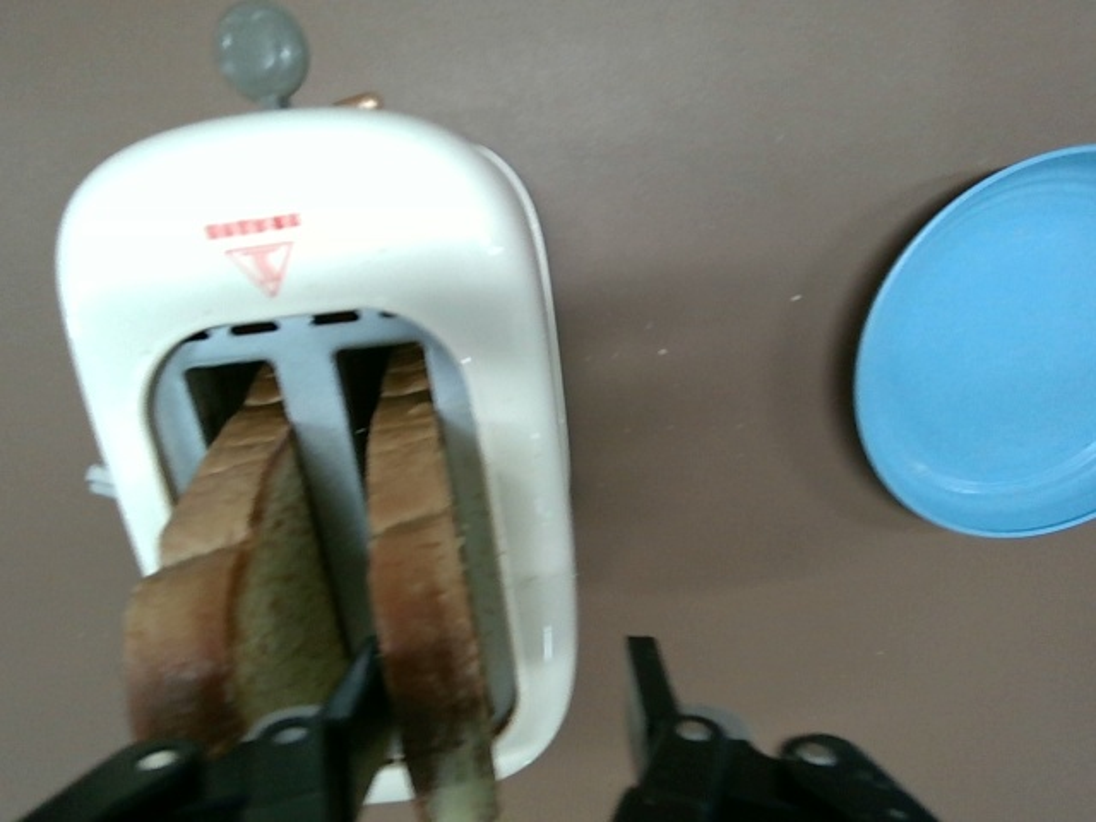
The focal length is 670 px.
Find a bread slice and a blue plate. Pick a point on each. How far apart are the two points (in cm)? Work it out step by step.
Bread slice: pixel (423, 620), depth ≈ 12.8 cm
Blue plate: pixel (976, 360), depth ≈ 34.7 cm
Gap in the image plane ≈ 25.8 cm
Depth gap = 34.7 − 12.8 = 21.9 cm
Total distance = √(gap in the image plane² + depth gap²) = √(25.8² + 21.9²) = 33.8 cm
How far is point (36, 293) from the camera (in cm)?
32.6
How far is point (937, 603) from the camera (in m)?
0.40
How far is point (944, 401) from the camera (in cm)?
35.3
